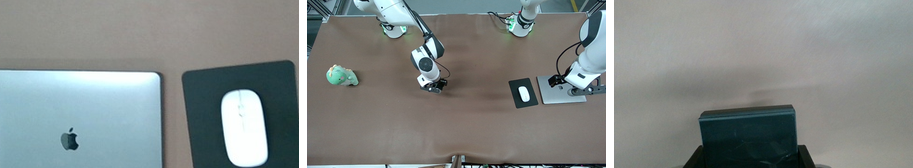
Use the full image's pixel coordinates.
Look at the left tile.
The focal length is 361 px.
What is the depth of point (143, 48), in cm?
54.3
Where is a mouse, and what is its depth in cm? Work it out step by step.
Position in the image: (244, 128)
Opposite edges: (239, 90), (249, 167)
Apparent span = √((249 − 239)² + (167 − 90)²) = 78 px
True span ≈ 11.3 cm
Depth = focal length × true span ÷ apparent span = 361 × 11.3 ÷ 78 = 52.3 cm
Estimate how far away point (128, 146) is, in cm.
55.6
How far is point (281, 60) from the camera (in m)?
0.511
